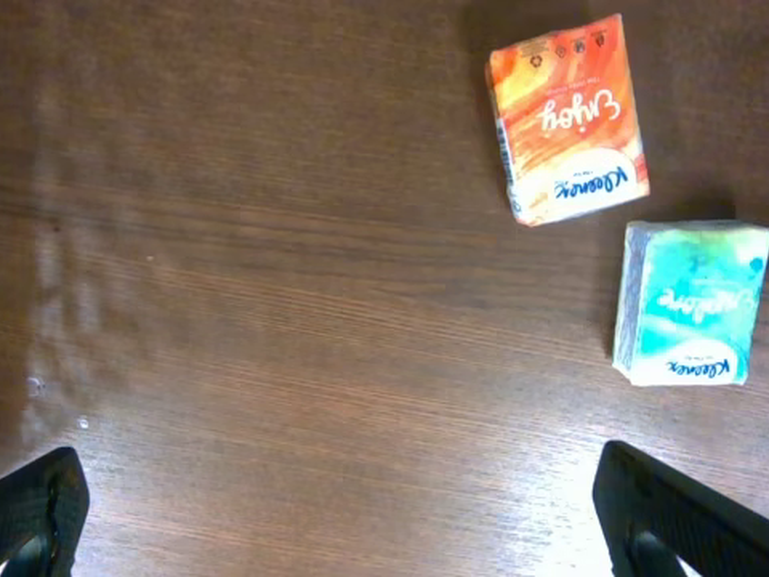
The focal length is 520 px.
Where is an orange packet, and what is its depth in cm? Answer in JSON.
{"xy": [558, 77], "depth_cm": 21.1}
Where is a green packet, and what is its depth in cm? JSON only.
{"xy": [692, 262], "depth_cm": 22.2}
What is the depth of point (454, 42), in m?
0.236
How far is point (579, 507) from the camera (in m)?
0.290
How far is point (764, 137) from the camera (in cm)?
23.7
